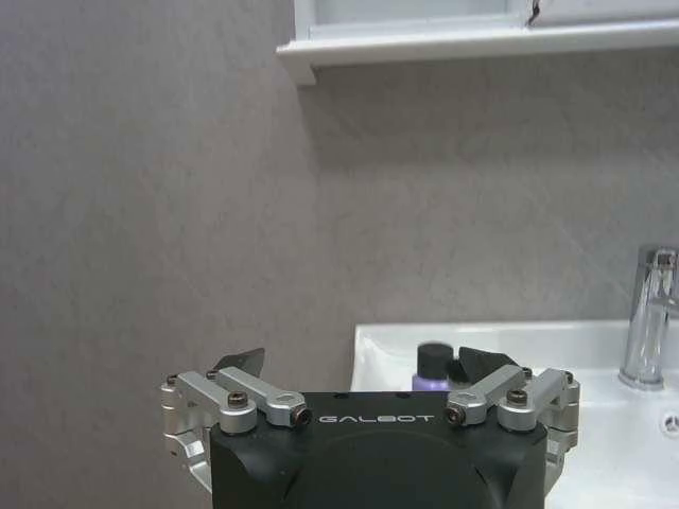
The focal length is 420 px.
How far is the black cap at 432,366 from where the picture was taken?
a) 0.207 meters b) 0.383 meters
b) 0.383 meters
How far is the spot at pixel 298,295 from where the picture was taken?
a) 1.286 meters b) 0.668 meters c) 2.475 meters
b) 0.668 meters
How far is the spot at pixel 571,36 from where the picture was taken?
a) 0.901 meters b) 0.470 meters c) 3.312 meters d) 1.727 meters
b) 0.470 meters
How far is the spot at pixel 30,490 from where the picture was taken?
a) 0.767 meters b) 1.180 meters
a) 0.767 meters
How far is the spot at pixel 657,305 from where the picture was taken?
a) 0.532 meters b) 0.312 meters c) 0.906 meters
a) 0.532 meters
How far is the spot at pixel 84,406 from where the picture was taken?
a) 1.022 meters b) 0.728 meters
b) 0.728 meters
